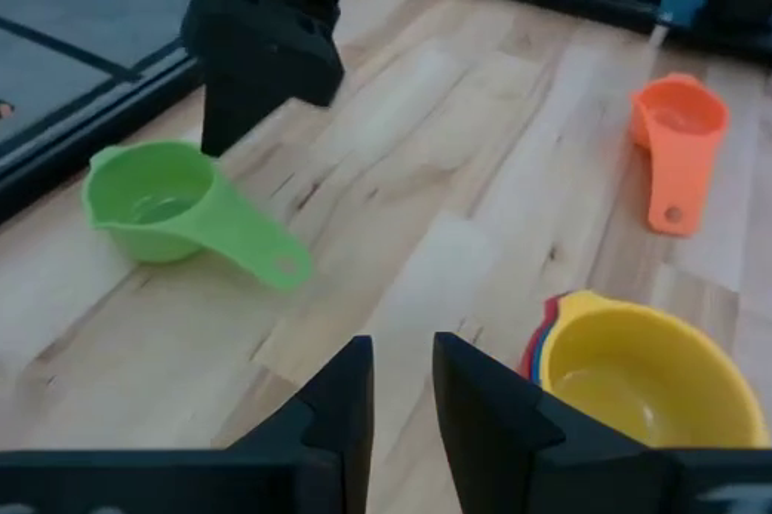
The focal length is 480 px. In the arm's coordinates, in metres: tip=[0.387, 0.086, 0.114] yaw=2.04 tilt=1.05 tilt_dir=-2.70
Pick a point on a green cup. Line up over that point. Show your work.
Green cup: pixel (185, 222)
Spot straight below the gripper: (369, 504)
Error right in the picture ≈ -0.095 m
Error up in the picture ≈ 0.124 m
Picture right, in the arm's axes = (cos(yaw), sin(yaw)) = (cos(2.04), sin(2.04)) = (-0.452, 0.892)
Picture up, in the arm's axes = (-sin(yaw), cos(yaw)) = (-0.892, -0.452)
Move = error right * picture right + error up * picture up = -0.095 * (-0.452, 0.892) + 0.124 * (-0.892, -0.452) = (-0.068, -0.141) m
Goal = tip + move = (0.387, 0.086) + (-0.068, -0.141) = (0.319, -0.055) m
Distance to move = sqrt((-0.068)^2 + (-0.141)^2) = 0.157 m
Already lined up (within 0.02 m)? 0.157 >= 0.02, so no
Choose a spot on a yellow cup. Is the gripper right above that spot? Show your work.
Yellow cup: pixel (634, 368)
Spot straight below the gripper: (369, 504)
Error right in the picture ≈ 0.113 m
Error up in the picture ≈ 0.045 m
Picture right, in the arm's axes = (cos(yaw), sin(yaw)) = (cos(2.04), sin(2.04)) = (-0.452, 0.892)
Picture up, in the arm's axes = (-sin(yaw), cos(yaw)) = (-0.892, -0.452)
Move = error right * picture right + error up * picture up = 0.113 * (-0.452, 0.892) + 0.045 * (-0.892, -0.452) = (-0.091, 0.080) m
Goal = tip + move = (0.387, 0.086) + (-0.091, 0.080) = (0.296, 0.166) m
Distance to move = sqrt((-0.091)^2 + 0.080^2) = 0.121 m
Lined up (within 0.02 m)? 0.121 >= 0.02, so no
